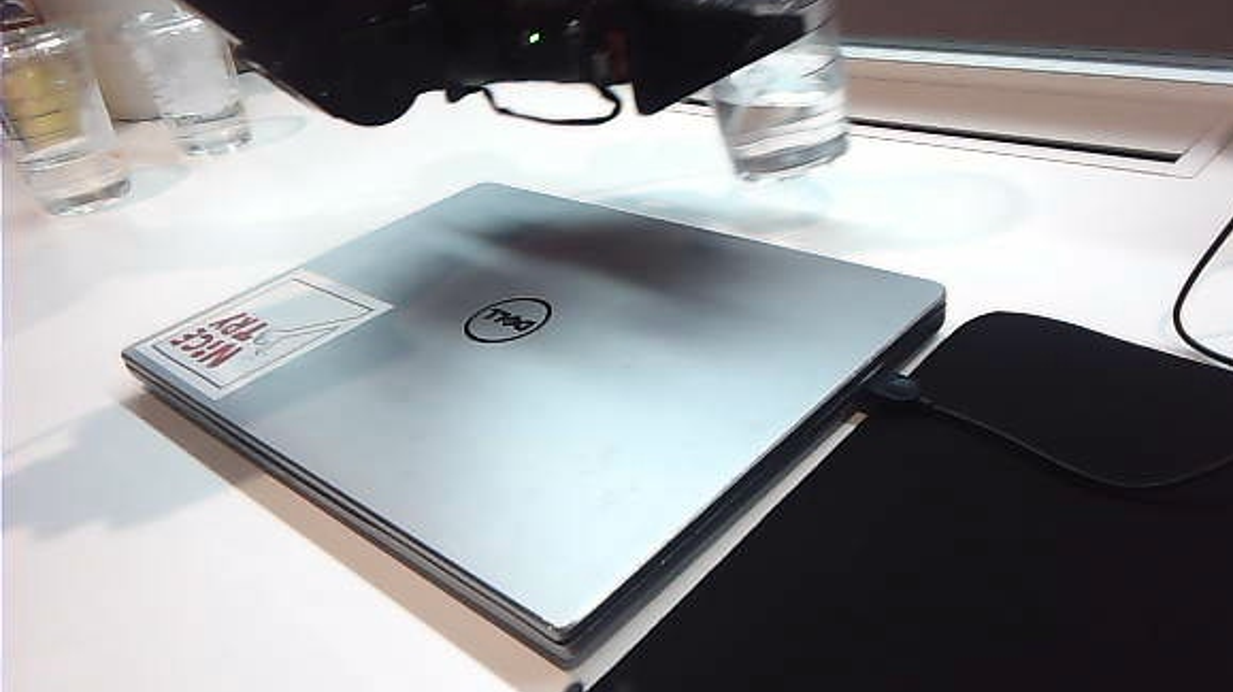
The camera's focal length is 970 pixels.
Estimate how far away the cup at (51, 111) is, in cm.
66.5
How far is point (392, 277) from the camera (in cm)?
50.0
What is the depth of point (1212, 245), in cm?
44.4
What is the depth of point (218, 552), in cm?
35.3
